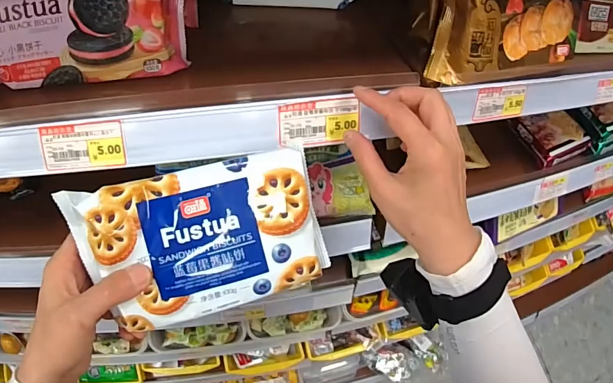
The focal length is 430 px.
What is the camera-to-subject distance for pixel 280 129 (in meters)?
0.34

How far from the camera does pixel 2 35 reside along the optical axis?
0.27m

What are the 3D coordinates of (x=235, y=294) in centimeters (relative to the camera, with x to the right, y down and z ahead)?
(-4.9, 7.4, 29.3)

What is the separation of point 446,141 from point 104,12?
0.28 metres

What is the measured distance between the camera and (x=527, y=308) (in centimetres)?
157.5

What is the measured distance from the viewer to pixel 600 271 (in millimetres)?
1649

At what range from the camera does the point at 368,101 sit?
320 mm

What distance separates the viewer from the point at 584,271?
158.5 centimetres

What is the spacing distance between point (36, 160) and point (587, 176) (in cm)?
77.6

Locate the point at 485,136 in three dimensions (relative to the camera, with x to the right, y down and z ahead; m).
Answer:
(0.270, -0.074, 0.599)

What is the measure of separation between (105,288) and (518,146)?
0.59 metres

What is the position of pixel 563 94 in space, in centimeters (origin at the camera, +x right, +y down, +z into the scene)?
(29.9, -9.8, 41.8)

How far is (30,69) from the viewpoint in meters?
0.29

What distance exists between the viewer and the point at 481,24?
1.085 feet

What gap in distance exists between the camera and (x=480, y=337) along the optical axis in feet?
1.02
